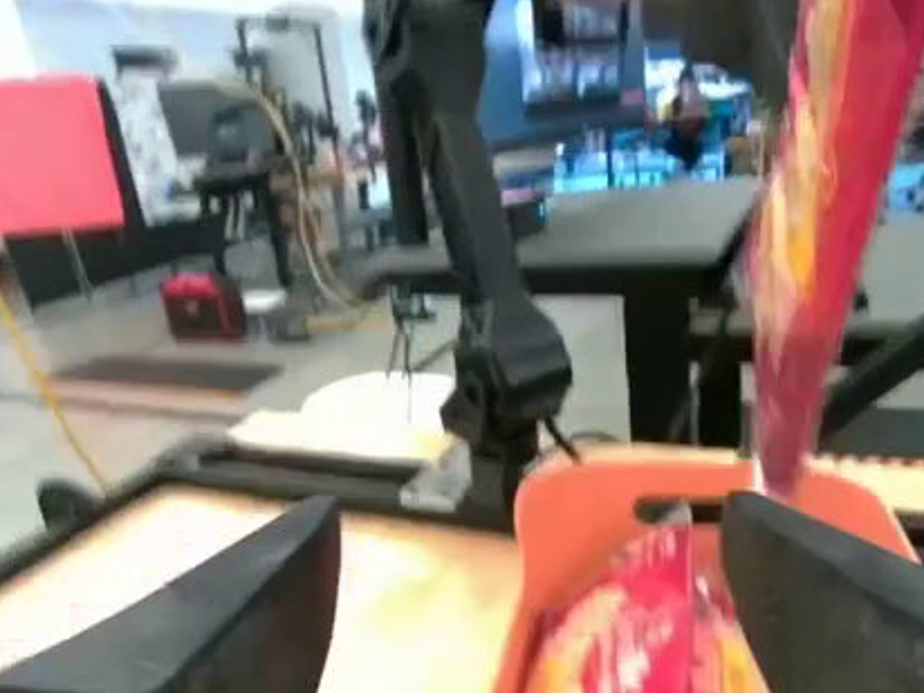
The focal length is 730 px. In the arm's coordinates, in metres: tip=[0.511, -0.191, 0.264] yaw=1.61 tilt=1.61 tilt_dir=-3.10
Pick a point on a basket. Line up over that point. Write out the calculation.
Basket: at (611, 499)
Spot straight below the gripper: below the image
Error right in the image ≈ 0.057 m
Error up in the image ≈ 0.273 m
Image right, in the arm's axes = (cos(yaw), sin(yaw)) = (cos(1.61), sin(1.61)) = (-0.039, 0.999)
Image up, in the arm's axes = (-sin(yaw), cos(yaw)) = (-0.999, -0.039)
Move = error right × image right + error up × image up = 0.057 × (-0.039, 0.999) + 0.273 × (-0.999, -0.039) = (-0.275, 0.046) m
Goal = tip + move = (0.511, -0.191) + (-0.275, 0.046) = (0.236, -0.145) m
Length of the move = √((-0.275)² + 0.046²) = 0.279 m
Lined up already (within 0.02 m)? 0.279 ≥ 0.02, so no
